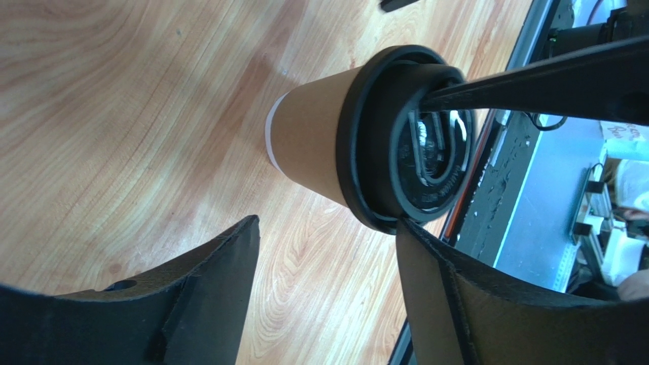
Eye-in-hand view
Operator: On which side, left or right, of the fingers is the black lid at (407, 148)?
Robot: Right.
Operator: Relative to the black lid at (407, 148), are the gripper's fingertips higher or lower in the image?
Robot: Lower.
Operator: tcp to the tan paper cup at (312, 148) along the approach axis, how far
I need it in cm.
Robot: ~3.0 centimetres.
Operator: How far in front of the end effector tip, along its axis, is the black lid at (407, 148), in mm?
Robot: ~18 millimetres.
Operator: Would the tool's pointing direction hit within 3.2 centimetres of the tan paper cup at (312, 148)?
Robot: Yep.
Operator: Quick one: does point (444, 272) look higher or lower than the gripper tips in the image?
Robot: Lower.
